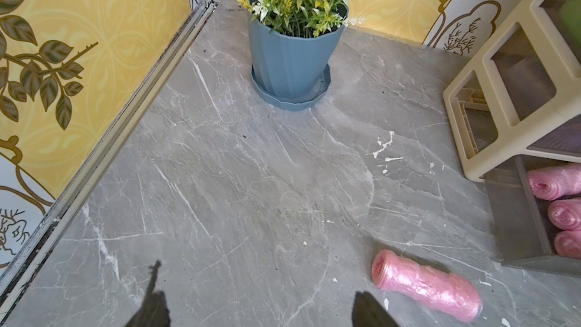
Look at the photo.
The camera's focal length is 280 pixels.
To push the pink roll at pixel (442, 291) off the nearer of the photo's left and right edges, which side of it do I poke, left or right?
[A] right
[B] left
[B]
Does the right half of the photo contain more or less of the pink roll than the left half?
[A] more
[B] less
[A]
